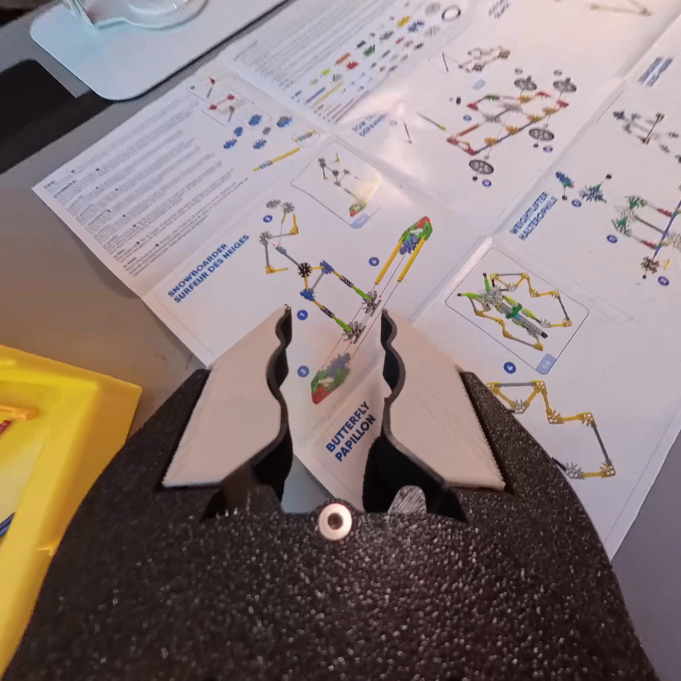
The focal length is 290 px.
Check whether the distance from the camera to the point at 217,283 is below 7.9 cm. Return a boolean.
false
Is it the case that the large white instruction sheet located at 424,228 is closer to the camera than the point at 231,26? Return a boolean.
true
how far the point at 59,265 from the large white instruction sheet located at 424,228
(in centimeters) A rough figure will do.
around 25 cm
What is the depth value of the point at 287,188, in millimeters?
around 212 mm
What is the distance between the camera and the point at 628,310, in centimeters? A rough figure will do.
around 18 cm
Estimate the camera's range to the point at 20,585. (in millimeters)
around 100 mm
